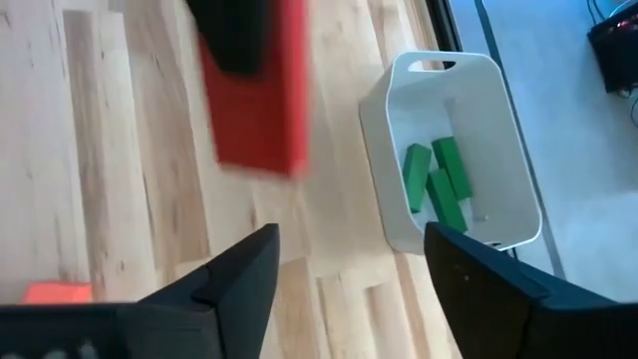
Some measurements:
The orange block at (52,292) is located 22.1cm from the end effector's fingertips.
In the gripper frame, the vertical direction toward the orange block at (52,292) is down.
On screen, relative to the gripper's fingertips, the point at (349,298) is lower.
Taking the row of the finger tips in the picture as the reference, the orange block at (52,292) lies below it.
